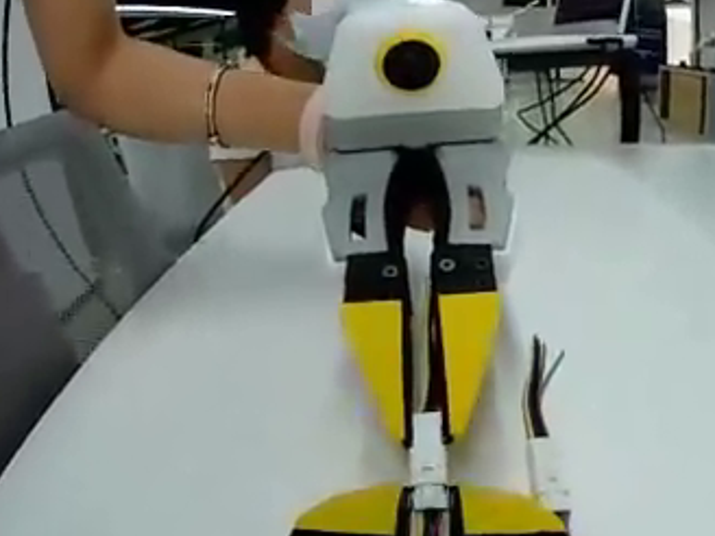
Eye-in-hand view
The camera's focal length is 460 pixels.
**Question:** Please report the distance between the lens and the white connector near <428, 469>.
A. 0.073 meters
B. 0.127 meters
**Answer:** B

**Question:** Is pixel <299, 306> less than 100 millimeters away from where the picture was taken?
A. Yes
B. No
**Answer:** B

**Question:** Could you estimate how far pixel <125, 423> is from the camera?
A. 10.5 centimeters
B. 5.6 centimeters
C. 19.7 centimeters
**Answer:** C

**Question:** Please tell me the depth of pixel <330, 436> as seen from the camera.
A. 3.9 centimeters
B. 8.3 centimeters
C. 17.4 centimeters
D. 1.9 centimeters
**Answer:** C

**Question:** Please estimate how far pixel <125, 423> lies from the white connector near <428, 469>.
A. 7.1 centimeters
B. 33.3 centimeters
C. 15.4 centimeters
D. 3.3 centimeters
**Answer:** C

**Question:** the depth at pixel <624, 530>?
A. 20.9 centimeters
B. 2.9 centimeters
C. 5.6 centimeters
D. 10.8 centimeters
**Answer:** D

